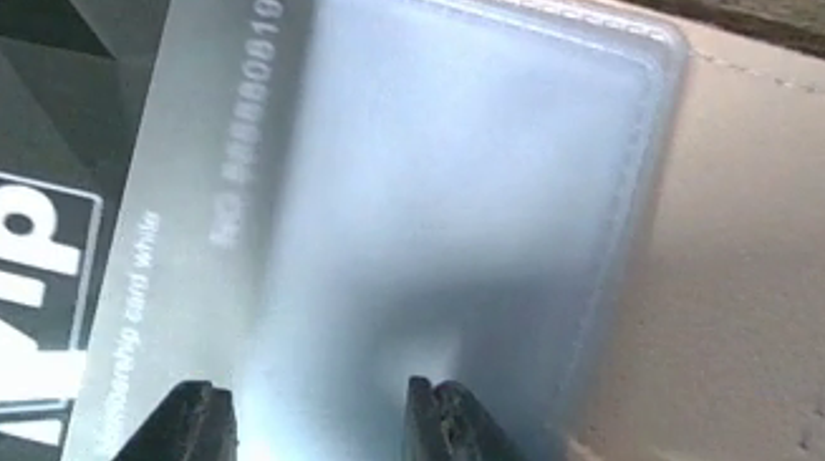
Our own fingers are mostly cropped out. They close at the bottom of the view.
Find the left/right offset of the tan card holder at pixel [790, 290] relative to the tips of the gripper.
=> Right: 39 mm
